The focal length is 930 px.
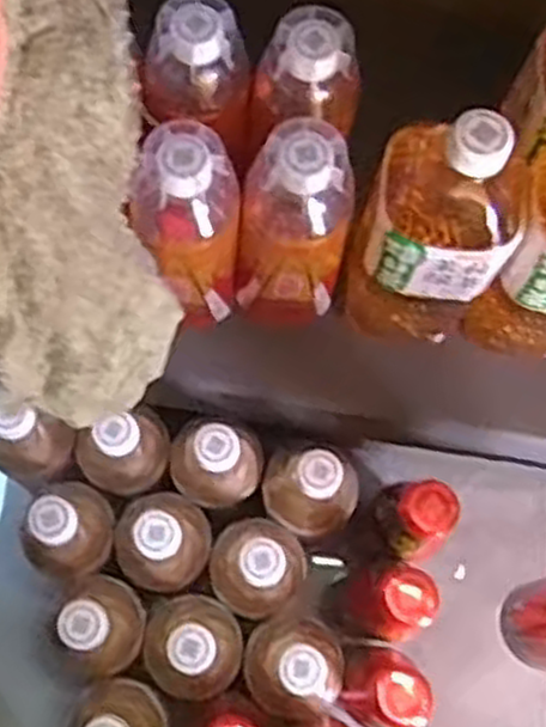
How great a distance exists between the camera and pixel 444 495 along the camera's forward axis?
0.627 metres

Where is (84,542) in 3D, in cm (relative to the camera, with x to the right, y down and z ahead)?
(-13.0, 12.3, 63.8)

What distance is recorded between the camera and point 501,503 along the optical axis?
81.4cm

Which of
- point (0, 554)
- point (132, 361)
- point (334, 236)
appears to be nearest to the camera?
point (132, 361)

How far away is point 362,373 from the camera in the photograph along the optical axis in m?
0.656

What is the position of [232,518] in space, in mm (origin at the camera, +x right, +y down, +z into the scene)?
(-30, 115, 691)

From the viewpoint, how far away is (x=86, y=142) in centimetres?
28.0

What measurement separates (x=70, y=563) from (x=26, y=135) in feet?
1.412

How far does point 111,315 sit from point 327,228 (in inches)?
9.23

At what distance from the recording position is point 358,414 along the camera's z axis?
0.660m

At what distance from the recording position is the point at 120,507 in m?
0.677

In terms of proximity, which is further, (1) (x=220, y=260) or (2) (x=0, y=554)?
(2) (x=0, y=554)

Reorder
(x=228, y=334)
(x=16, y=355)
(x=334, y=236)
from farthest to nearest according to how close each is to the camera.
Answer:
(x=228, y=334) → (x=334, y=236) → (x=16, y=355)

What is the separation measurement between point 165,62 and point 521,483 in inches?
19.03

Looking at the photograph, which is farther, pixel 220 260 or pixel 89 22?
pixel 220 260

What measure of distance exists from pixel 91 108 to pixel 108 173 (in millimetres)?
29

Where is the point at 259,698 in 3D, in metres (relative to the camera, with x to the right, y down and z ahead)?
(-0.010, 0.231, 0.645)

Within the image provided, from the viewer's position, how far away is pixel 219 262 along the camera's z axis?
0.575m

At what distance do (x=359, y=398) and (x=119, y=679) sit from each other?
0.832 feet

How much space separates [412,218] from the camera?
20.10 inches

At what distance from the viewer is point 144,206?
0.529 m

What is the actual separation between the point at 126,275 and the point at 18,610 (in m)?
0.478

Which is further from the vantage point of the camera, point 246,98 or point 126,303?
point 246,98
